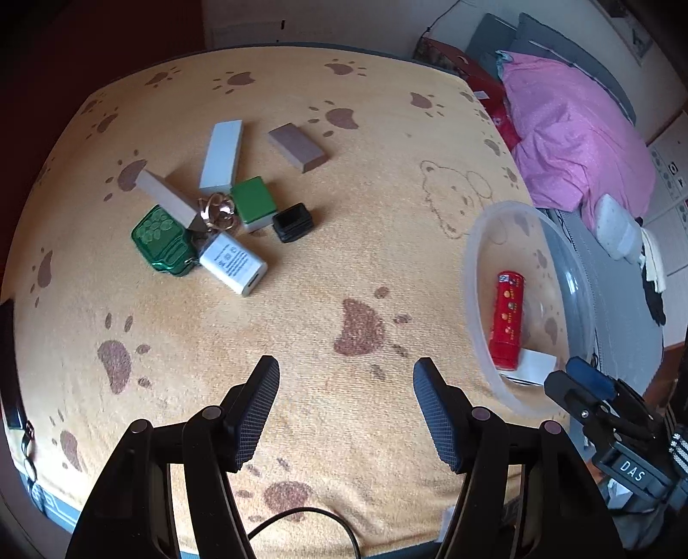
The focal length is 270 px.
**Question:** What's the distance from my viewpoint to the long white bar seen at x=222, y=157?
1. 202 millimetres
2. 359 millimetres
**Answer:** 1

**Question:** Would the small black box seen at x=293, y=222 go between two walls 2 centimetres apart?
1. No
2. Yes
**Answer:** 1

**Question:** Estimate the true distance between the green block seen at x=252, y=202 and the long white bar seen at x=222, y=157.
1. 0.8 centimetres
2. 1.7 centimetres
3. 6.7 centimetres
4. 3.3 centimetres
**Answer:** 3

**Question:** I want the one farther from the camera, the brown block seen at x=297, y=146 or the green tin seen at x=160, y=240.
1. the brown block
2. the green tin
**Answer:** 1

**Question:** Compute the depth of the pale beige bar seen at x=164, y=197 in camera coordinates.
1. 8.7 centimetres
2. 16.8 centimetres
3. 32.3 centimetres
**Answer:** 2

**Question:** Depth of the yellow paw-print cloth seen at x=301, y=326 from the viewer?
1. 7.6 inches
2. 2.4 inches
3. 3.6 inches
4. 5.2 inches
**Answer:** 1

